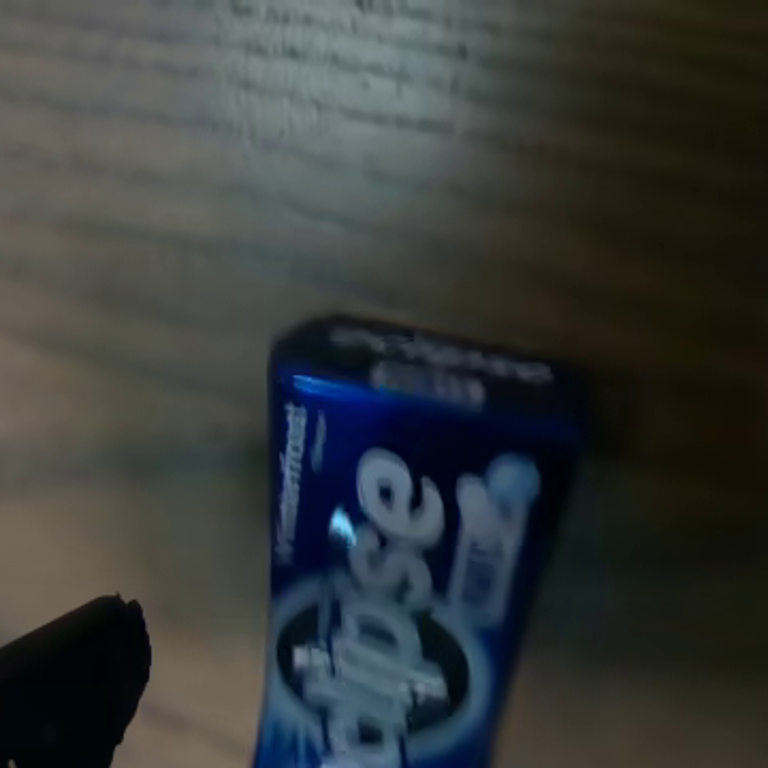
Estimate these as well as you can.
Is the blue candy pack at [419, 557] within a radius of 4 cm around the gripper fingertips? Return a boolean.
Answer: True
